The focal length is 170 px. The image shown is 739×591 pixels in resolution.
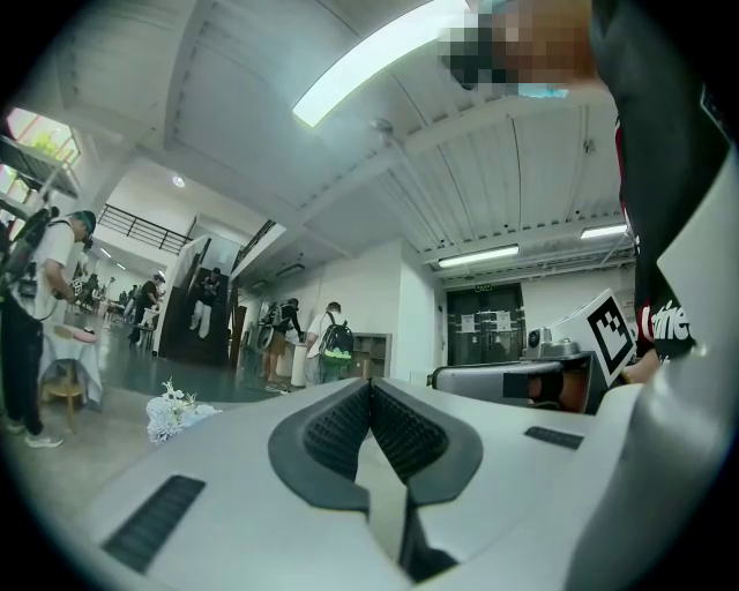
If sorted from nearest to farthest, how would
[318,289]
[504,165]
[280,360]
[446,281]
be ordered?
[504,165], [280,360], [318,289], [446,281]

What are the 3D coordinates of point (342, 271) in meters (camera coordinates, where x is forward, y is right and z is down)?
(3.462, -0.512, -0.450)

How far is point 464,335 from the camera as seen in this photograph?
4388 millimetres

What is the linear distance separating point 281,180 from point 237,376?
321.7 cm

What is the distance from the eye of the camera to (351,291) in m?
3.131

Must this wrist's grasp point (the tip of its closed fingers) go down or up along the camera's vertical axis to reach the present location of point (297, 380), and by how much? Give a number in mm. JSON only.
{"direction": "down", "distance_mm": 1419}

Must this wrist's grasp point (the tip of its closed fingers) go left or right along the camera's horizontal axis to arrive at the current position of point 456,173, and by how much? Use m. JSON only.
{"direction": "right", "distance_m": 0.986}

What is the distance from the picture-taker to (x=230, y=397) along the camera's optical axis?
162.7 cm

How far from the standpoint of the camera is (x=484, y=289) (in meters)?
3.919

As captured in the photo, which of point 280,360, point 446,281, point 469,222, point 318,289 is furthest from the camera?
point 446,281

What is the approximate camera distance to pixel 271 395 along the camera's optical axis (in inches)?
80.72

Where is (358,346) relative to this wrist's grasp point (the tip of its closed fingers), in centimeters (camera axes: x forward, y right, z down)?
(243.8, -14.9, 73.1)

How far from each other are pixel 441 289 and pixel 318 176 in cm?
405.7

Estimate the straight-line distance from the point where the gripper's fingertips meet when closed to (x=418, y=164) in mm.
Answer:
2143

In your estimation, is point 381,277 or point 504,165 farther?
point 381,277

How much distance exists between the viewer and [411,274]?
2.987 meters

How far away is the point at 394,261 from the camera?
9.128 feet

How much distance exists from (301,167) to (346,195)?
66.6 centimetres

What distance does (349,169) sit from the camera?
171.8cm

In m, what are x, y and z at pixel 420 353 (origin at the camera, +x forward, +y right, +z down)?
(2.942, 0.932, 1.053)

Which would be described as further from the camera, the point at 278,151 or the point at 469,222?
the point at 469,222

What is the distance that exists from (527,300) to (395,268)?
142.16 inches

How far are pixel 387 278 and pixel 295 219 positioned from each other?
165.3 cm

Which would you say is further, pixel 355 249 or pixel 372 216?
pixel 355 249

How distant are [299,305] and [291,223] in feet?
7.318

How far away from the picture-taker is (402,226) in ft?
8.807

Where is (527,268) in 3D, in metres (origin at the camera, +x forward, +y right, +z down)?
(3.410, 3.886, -0.636)
